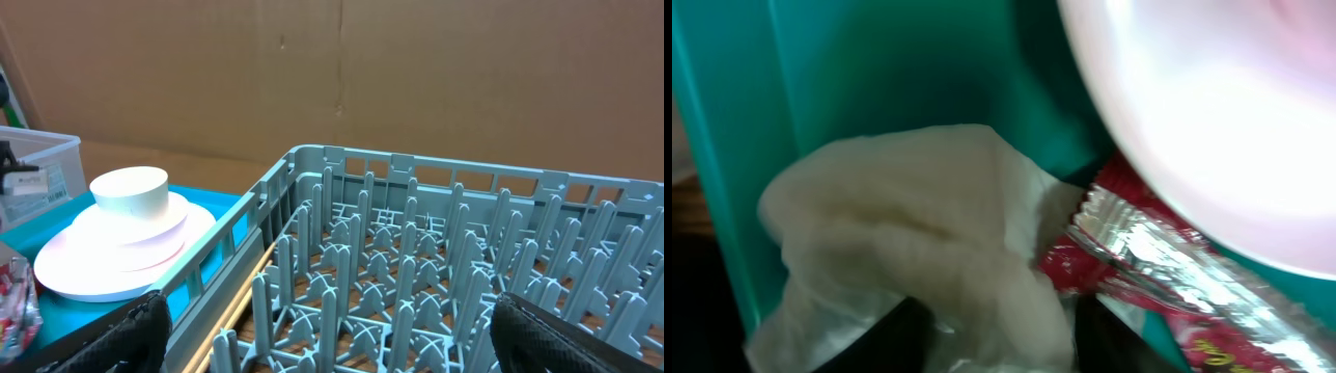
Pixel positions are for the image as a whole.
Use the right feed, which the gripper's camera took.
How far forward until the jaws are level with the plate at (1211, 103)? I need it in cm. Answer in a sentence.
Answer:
For the fingertips to be even with the plate at (1211, 103), the arm must advance 0.8 cm.
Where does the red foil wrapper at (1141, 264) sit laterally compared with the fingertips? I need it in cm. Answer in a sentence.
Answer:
Relative to the jaws, the side-to-side position of the red foil wrapper at (1141, 264) is 3.4 cm right.
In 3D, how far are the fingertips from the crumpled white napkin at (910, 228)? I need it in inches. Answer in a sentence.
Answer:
The gap between the jaw tips and the crumpled white napkin at (910, 228) is about 1.4 in.
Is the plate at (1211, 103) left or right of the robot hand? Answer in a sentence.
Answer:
Relative to my fingers, the plate at (1211, 103) is on my right.
